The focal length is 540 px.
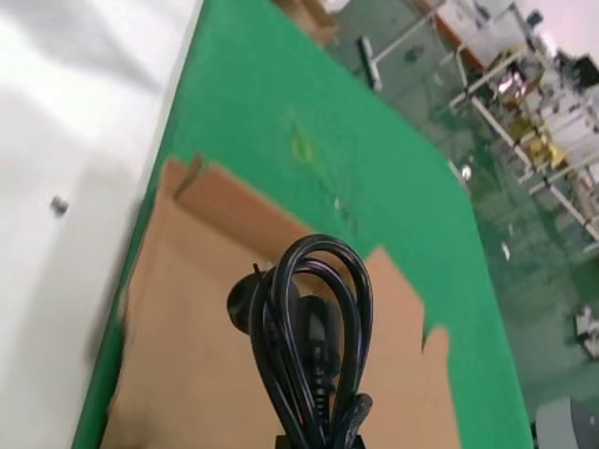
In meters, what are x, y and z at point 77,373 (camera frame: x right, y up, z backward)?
(-0.142, -0.096, -0.335)

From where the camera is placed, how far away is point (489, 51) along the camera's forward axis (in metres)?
5.26

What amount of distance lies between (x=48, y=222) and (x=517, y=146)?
467.5 cm

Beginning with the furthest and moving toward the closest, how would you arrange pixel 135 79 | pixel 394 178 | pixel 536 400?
pixel 536 400 → pixel 394 178 → pixel 135 79

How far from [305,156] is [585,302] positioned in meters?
4.17

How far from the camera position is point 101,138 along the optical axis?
0.46m

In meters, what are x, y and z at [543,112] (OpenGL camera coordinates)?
(2.110, 0.969, -4.793)

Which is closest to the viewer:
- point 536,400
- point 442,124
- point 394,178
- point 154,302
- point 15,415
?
point 15,415

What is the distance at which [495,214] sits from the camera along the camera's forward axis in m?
3.82

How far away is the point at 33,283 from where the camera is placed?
1.140ft

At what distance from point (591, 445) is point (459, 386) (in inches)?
75.12

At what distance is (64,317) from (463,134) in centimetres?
423.7

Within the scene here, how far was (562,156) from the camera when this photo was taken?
4577mm

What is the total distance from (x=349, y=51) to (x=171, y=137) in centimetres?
318.3

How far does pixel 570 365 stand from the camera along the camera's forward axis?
331.9 cm

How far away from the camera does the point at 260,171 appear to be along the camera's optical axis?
23.26 inches

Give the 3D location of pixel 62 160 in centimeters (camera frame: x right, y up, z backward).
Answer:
(-18.5, 5.0, -41.9)

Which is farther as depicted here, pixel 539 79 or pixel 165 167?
pixel 539 79

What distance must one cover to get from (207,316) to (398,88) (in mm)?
3601

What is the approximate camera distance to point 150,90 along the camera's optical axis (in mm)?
542

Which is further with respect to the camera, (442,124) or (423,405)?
(442,124)

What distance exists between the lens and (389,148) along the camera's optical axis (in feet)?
2.87

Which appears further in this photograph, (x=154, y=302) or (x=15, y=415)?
(x=154, y=302)
